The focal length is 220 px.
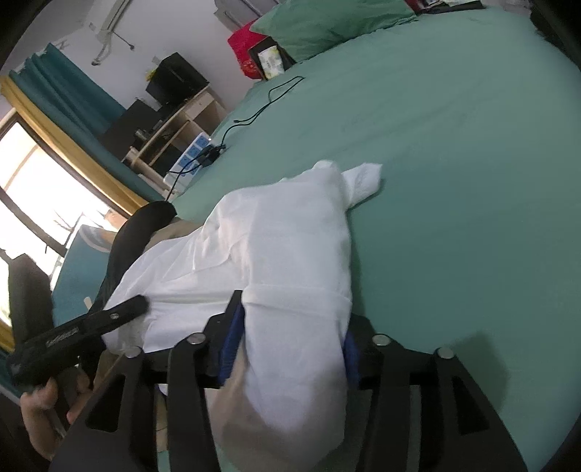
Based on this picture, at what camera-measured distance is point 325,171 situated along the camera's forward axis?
0.150m

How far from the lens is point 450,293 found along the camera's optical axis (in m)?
0.089

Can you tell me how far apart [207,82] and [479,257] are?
194.7cm

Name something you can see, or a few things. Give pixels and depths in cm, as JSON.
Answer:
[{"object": "cloth", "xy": [363, 180], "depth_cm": 15.3}, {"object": "desk", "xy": [174, 120], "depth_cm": 130.6}]

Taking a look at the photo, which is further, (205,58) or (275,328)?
(205,58)

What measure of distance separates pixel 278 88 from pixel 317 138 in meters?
0.561

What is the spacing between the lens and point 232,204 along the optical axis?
0.493 ft

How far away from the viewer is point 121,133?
1.165 meters

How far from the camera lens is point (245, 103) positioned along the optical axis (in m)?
0.836

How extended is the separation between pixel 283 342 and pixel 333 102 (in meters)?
0.333

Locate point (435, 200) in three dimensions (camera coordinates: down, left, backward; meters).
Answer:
(-0.025, -0.093, -0.119)

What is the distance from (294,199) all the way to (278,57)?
1169 mm

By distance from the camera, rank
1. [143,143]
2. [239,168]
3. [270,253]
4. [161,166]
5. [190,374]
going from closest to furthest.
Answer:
1. [190,374]
2. [270,253]
3. [239,168]
4. [143,143]
5. [161,166]

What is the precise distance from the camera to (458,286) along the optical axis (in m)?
0.088

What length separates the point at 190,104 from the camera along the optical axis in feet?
4.285

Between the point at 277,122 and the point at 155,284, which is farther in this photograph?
the point at 277,122

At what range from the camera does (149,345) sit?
0.449 feet

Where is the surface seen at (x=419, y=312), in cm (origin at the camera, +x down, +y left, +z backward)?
(3.7, -6.5, -9.5)
